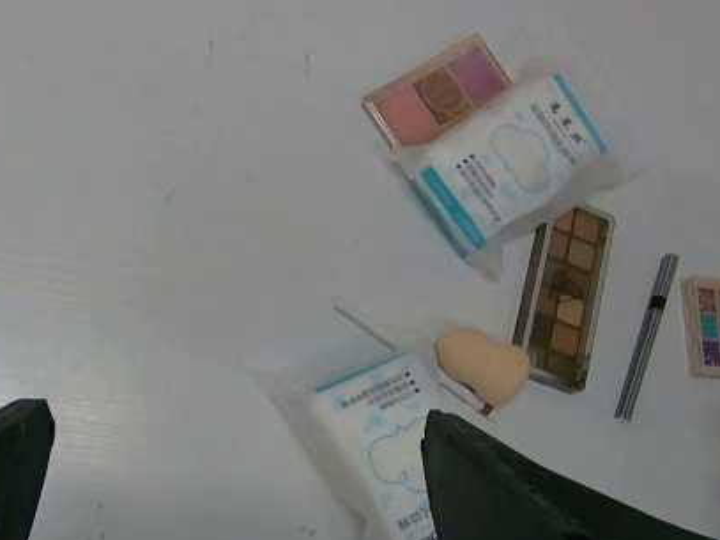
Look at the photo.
[INFO] tool tip to the brown palette located at (556, 319) along axis (meters): 0.22
[INFO] sideways offset of the brown palette located at (556, 319) from fingertips (meters): right: 0.20
